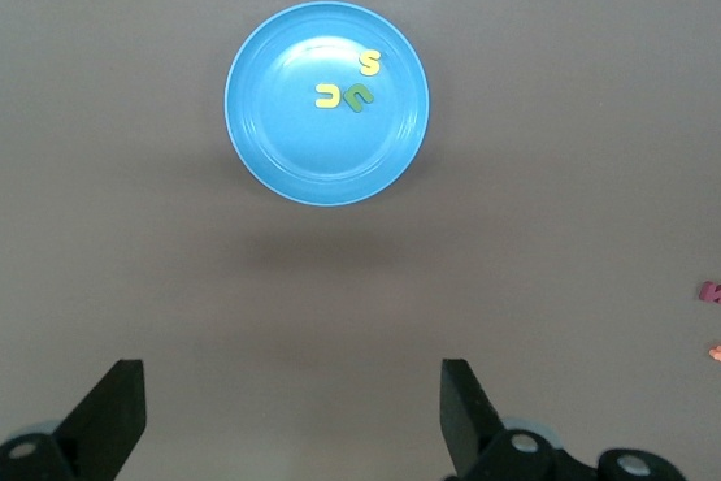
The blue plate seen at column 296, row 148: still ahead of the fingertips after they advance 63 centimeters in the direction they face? no
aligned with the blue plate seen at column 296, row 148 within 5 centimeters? no
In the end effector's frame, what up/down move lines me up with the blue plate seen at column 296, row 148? up by 6.3 centimeters
